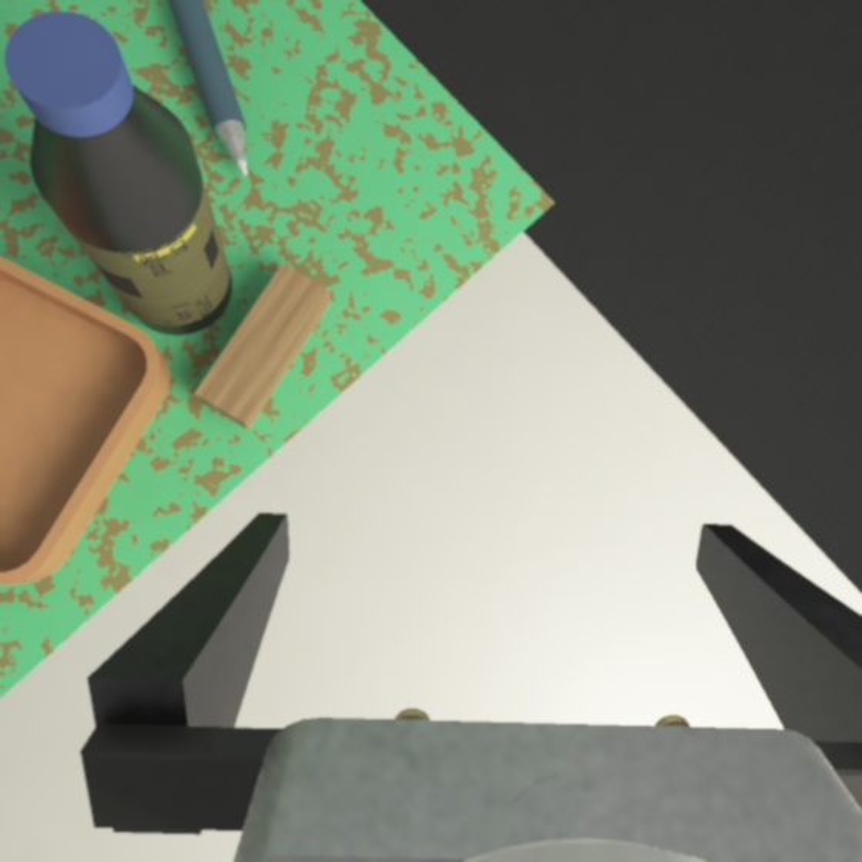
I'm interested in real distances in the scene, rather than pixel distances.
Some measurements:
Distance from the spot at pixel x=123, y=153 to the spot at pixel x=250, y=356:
125mm
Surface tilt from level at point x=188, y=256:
90 degrees
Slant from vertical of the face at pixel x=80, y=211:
23 degrees
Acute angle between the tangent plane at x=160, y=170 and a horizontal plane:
67 degrees
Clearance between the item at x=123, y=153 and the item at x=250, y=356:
16mm
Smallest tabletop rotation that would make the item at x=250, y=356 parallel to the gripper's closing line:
62 degrees
